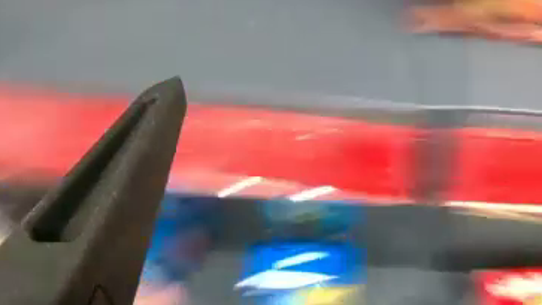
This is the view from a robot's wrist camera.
Operator: Taking depth into account, what's the distance between the spot at (247,160) and the spot at (530,56)? Roughly is fine.
Robot: They're about 15 cm apart.
Operator: At what distance from the camera does the spot at (35,54) appear? Roughly is fine.
Robot: Close to 27 cm.
Operator: how far away is the spot at (263,162) from the camera in this shot
Roughly is fine.
Robot: Somewhere near 24 cm.
Operator: Does the spot at (509,0) fall at a range of less than 40 cm from the camera?
Robot: Yep
Operator: How much distance separates the camera from the spot at (436,283)? Roughly is fine.
Robot: Roughly 52 cm from the viewpoint.
